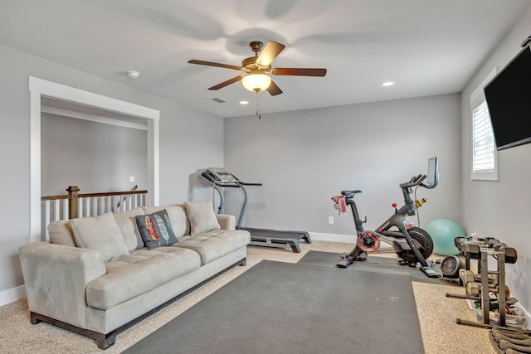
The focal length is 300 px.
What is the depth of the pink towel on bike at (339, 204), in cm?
410.9
